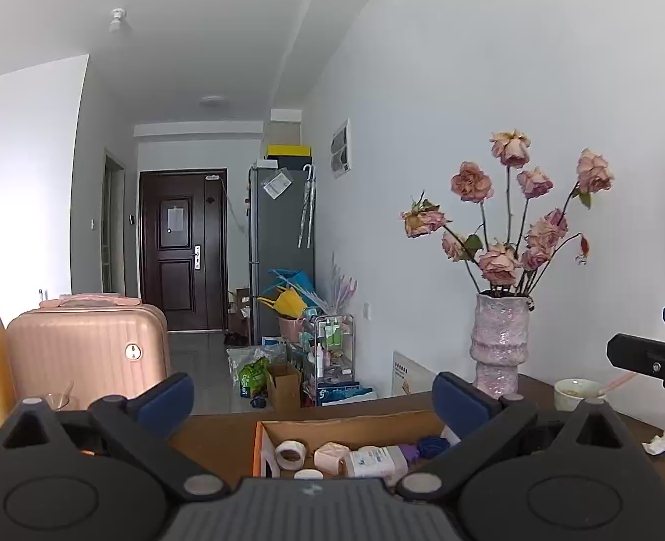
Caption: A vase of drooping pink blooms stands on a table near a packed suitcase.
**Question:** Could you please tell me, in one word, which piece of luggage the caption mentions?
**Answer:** Suitcase

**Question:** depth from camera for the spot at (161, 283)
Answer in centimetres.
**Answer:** 441 cm

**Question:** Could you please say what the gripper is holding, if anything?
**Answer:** The gripper is not holding anything; its jaws are open.

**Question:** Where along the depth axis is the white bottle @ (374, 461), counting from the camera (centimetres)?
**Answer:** 46 cm

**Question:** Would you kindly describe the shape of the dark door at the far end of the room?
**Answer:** It is a tall, upright rectangle.

